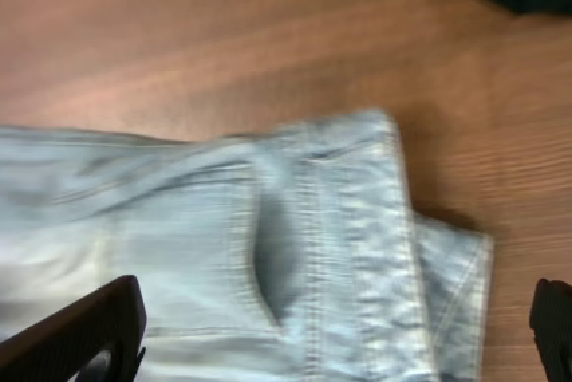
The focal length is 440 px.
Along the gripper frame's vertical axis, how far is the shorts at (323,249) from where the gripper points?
Down by 10.2 centimetres.
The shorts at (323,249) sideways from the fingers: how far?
Left by 1.5 centimetres.
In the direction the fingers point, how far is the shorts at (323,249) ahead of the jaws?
About 14.4 centimetres.
